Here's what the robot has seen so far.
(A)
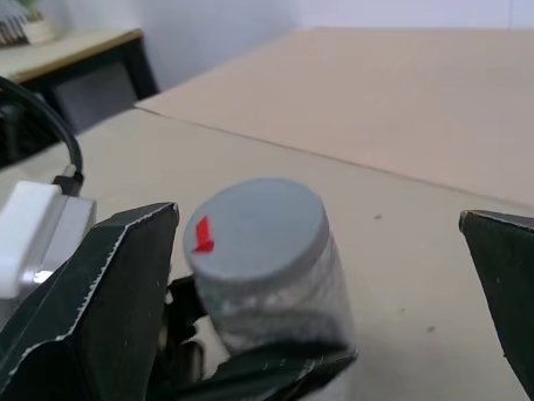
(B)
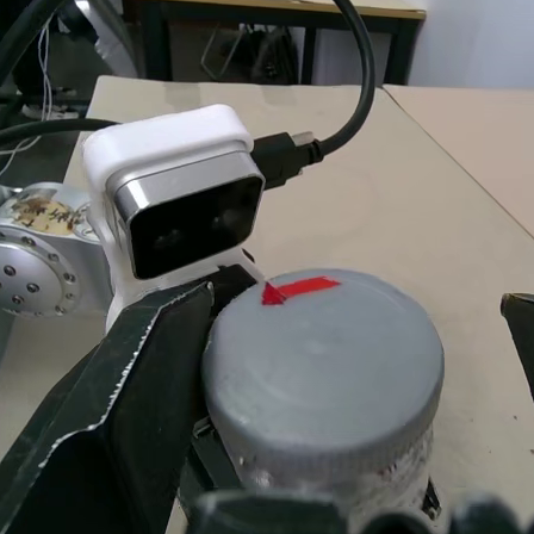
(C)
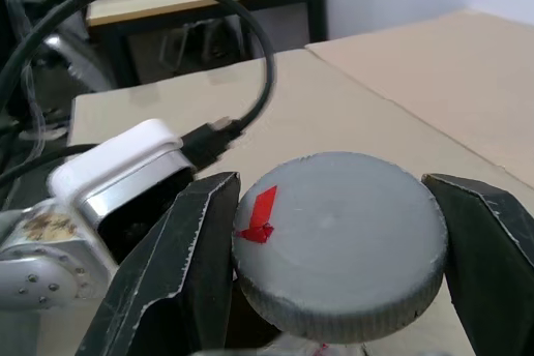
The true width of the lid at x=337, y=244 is 44 millimetres.
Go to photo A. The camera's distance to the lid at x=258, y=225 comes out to 176 millimetres.
